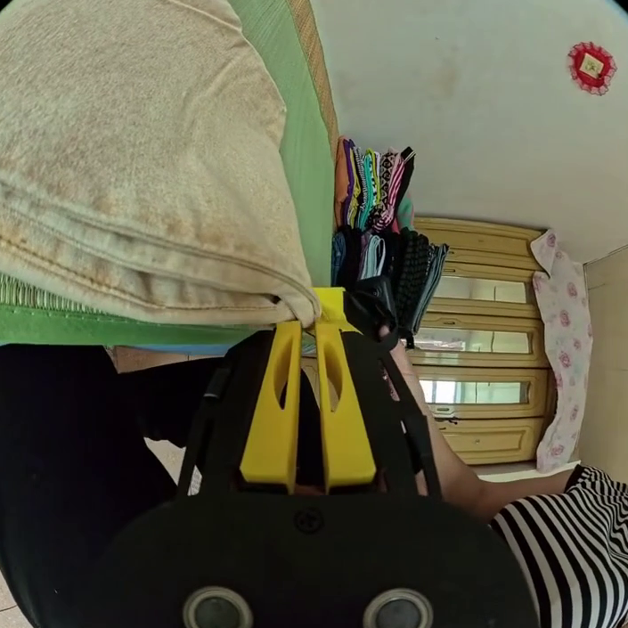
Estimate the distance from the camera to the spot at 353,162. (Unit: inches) 40.1in.
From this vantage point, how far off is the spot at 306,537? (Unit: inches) 1.6in.
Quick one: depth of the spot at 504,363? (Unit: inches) 62.8in.
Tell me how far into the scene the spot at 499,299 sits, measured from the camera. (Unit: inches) 65.2in.
